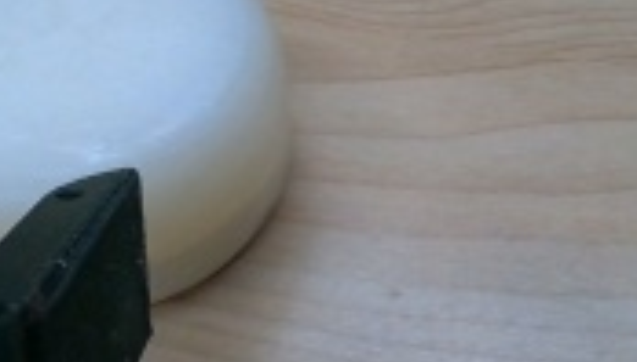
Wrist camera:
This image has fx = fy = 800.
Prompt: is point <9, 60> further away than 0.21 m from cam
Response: No.

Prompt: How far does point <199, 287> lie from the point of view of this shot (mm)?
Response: About 142 mm.

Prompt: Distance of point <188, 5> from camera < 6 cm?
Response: No.

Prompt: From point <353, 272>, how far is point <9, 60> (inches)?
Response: About 2.6 in.

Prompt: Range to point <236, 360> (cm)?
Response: About 13.3 cm.

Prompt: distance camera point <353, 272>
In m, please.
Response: About 0.140 m.

